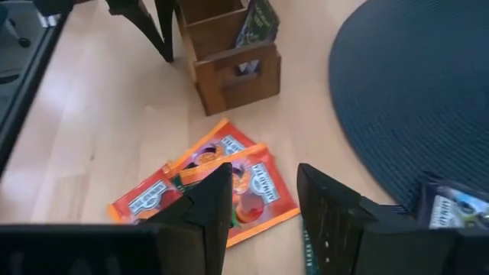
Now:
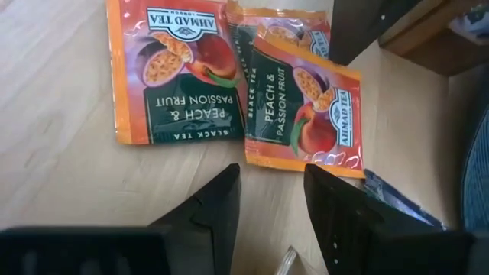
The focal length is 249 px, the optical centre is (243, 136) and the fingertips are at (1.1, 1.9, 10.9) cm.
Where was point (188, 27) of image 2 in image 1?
[151, 198]
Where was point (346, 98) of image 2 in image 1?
[260, 168]
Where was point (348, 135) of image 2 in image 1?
[273, 192]
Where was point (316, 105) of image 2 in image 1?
[239, 189]
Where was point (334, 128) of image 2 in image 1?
[259, 195]
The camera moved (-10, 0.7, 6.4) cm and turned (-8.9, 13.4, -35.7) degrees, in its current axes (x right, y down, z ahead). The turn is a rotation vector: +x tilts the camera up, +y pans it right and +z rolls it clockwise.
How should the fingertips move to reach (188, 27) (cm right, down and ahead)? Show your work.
Match in image 1: (151, 198)
Lens distortion: small
Without the rotation = (151, 198) rotated by (8.9, -13.4, 35.7) degrees = (72, 74)
Disparity in x = 72 - 188 = -116 px
Pixels from centre = 72 - 243 = -171 px
Depth = (focal length * move right - pixels from centre * move ahead) / disparity = (249 * (-10) - (-171) * 6.4) / (-116) = (-2490 - (-1094.4)) / (-116) = -1395.6 / (-116) = 12.0 cm
Right of the camera = (x - centre x) * depth / focal length = (188 - 243) * 12.0 / 249 = -2.7 cm
Down from the camera = (y - centre y) * depth / focal length = (27 - 136) * 12.0 / 249 = -5.3 cm
From the fingertips = (right, down, depth) - fingertips = (-2.7, -5.3, 12.0) - (1.1, 1.9, 10.9) = (-3.8, -7.2, 1.1) cm
Between the fingers? no
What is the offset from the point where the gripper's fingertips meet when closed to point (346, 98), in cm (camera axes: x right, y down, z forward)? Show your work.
Match in image 1: (260, 168)
Lens distortion: small
Without the rotation = (260, 168) rotated by (8.9, -13.4, 35.7) degrees = (195, 118)
Disparity in x = 195 - 346 = -151 px
Pixels from centre = 195 - 243 = -48 px
Depth = (focal length * move right - pixels from centre * move ahead) / disparity = (249 * (-10) - (-48) * 6.4) / (-151) = (-2490 - (-307.2)) / (-151) = -2182.8 / (-151) = 14.5 cm
Right of the camera = (x - centre x) * depth / focal length = (346 - 243) * 14.5 / 249 = 6.0 cm
Down from the camera = (y - centre y) * depth / focal length = (98 - 136) * 14.5 / 249 = -2.2 cm
From the fingertips = (right, down, depth) - fingertips = (6.0, -2.2, 14.5) - (1.1, 1.9, 10.9) = (4.9, -4.1, 3.6) cm
Between the fingers? no
